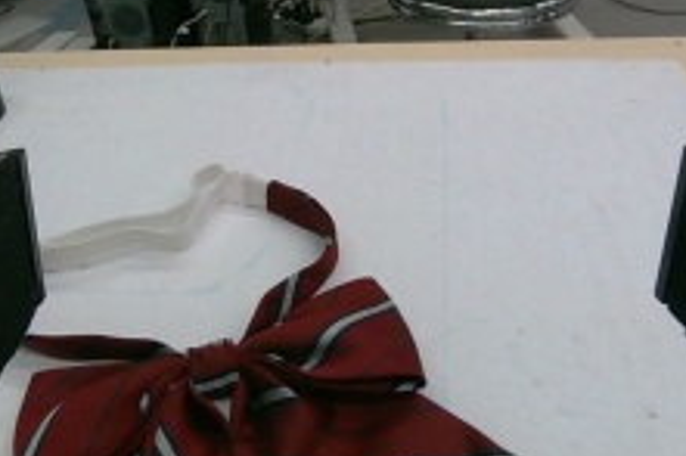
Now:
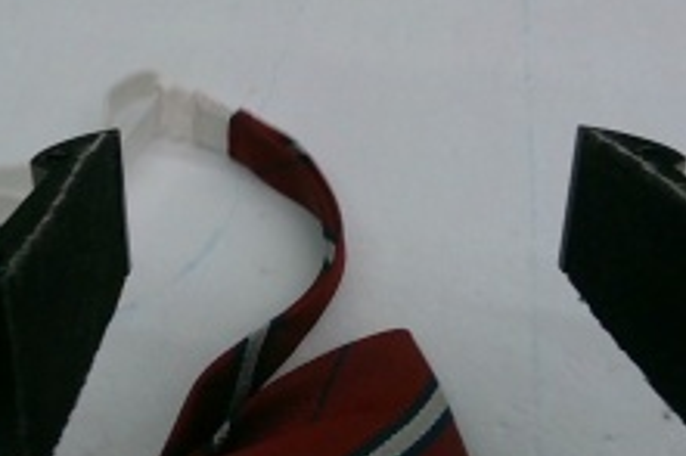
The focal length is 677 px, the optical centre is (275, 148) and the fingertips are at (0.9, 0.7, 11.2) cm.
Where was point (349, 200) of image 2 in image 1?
[340, 222]
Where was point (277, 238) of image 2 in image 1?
[299, 248]
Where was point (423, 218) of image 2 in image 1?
[384, 232]
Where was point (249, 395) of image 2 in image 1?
[292, 308]
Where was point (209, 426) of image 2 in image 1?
[271, 320]
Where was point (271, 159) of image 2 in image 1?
[293, 205]
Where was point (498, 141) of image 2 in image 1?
[426, 192]
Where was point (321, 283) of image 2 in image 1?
[326, 255]
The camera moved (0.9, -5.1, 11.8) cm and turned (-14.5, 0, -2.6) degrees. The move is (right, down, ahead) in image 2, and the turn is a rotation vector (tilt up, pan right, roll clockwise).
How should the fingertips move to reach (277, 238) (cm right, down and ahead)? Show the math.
In image 1: (299, 248)
Lens distortion: small
With the camera's turn undone = (299, 248) rotated by (14.5, 0, 2.6) degrees = (298, 77)
Shift in y = 77 - 238 = -161 px
Pixels from centre = 77 - 148 = -71 px
Depth = (focal length * move down - pixels from centre * move ahead) / shift = (677 * (-5.1) - (-71) * 11.8) / (-161) = (-3452.7 - (-837.8)) / (-161) = -2614.9 / (-161) = 16.2 cm
Right of the camera = (x - centre x) * depth / focal length = (277 - 275) * 16.2 / 677 = 0.0 cm
Down from the camera = (y - centre y) * depth / focal length = (238 - 148) * 16.2 / 677 = 2.2 cm
From the fingertips = (right, down, depth) - fingertips = (0.0, 2.2, 16.2) - (0.9, 0.7, 11.2) = (-0.9, 1.5, 5.0) cm
Between the fingers? no
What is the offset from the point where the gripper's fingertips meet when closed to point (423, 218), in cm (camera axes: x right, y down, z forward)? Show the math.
In image 1: (384, 232)
Lens distortion: small
With the camera's turn undone = (384, 232) rotated by (14.5, 0, 2.6) degrees = (384, 65)
Shift in y = 65 - 218 = -153 px
Pixels from centre = 65 - 148 = -83 px
Depth = (focal length * move down - pixels from centre * move ahead) / shift = (677 * (-5.1) - (-83) * 11.8) / (-153) = (-3452.7 - (-979.4)) / (-153) = -2473.3 / (-153) = 16.2 cm
Right of the camera = (x - centre x) * depth / focal length = (423 - 275) * 16.2 / 677 = 3.5 cm
Down from the camera = (y - centre y) * depth / focal length = (218 - 148) * 16.2 / 677 = 1.7 cm
From the fingertips = (right, down, depth) - fingertips = (3.5, 1.7, 16.2) - (0.9, 0.7, 11.2) = (2.6, 1.0, 5.0) cm
Between the fingers? no
